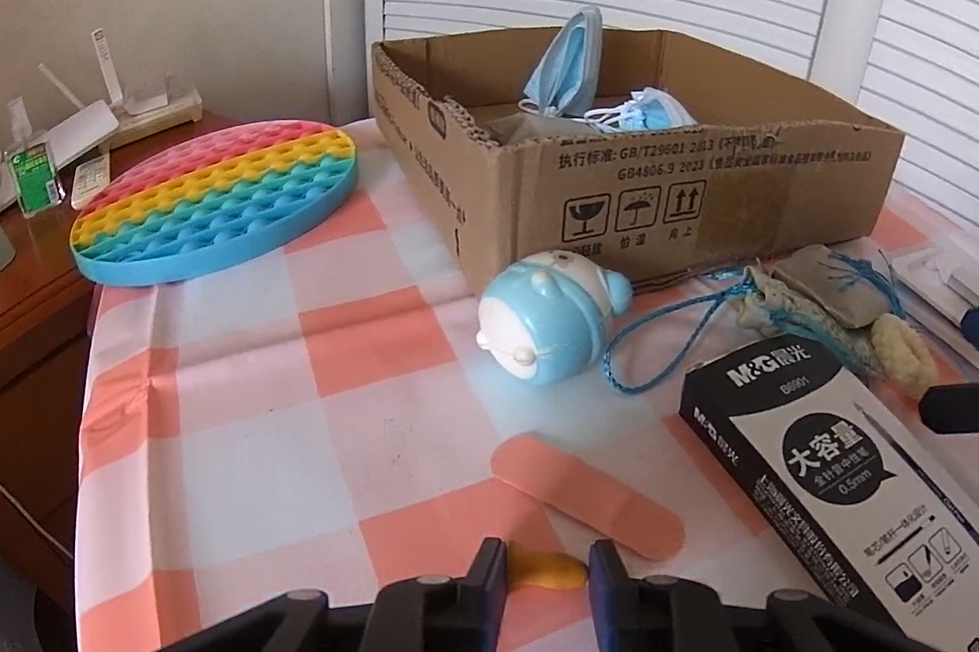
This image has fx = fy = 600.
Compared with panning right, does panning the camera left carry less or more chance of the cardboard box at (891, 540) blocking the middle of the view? less
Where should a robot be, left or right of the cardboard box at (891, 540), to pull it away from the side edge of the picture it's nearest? left
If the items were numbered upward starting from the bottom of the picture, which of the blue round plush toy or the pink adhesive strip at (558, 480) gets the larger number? the blue round plush toy
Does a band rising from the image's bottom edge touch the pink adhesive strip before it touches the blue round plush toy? yes
